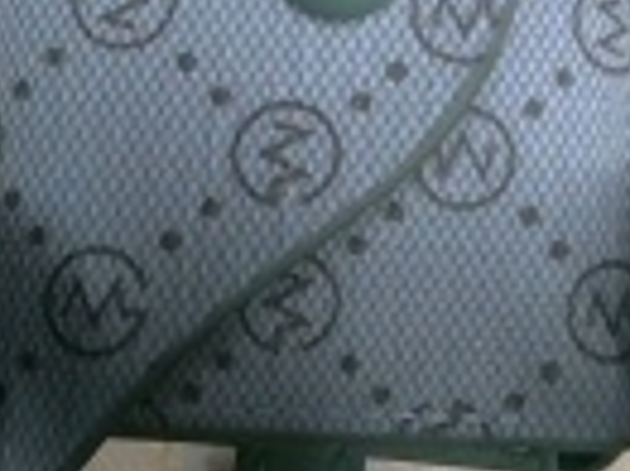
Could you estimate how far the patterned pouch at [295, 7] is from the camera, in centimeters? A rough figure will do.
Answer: I'd say 8 centimeters.
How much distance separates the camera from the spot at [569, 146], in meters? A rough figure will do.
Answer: About 0.09 meters from the camera.
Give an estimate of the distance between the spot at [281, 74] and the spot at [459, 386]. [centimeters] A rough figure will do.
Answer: Somewhere around 3 centimeters.
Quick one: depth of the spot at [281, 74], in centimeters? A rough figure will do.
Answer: 8 centimeters.
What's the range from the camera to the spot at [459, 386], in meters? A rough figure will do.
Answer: The spot at [459, 386] sits about 0.09 meters away.
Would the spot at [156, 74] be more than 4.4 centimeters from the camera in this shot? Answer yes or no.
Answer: yes
